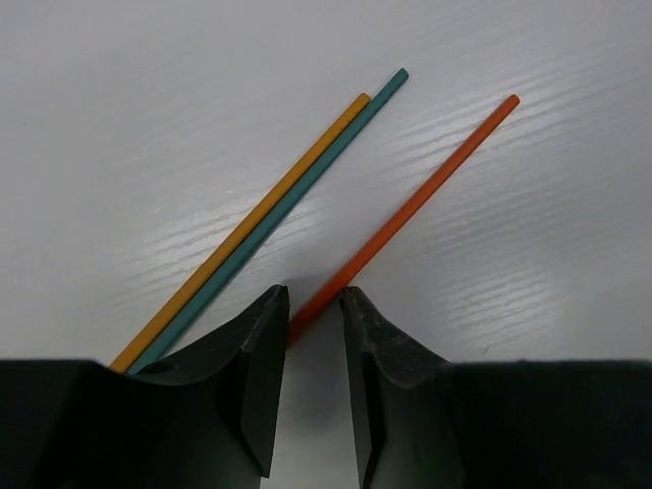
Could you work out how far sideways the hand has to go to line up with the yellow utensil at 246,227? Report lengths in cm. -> Maybe 2.4 centimeters left.
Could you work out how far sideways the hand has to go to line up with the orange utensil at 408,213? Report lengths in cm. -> Maybe 3.4 centimeters right.
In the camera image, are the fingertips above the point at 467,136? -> No.
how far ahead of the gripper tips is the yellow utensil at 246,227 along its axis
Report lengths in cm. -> 1.7 centimeters more.
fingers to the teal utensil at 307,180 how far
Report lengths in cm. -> Around 4.2 centimeters, I'd say.
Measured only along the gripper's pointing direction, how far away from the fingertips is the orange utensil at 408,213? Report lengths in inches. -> 0.7 inches or so.
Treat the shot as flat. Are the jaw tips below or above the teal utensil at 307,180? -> The jaw tips appear below the teal utensil at 307,180 in the shot.
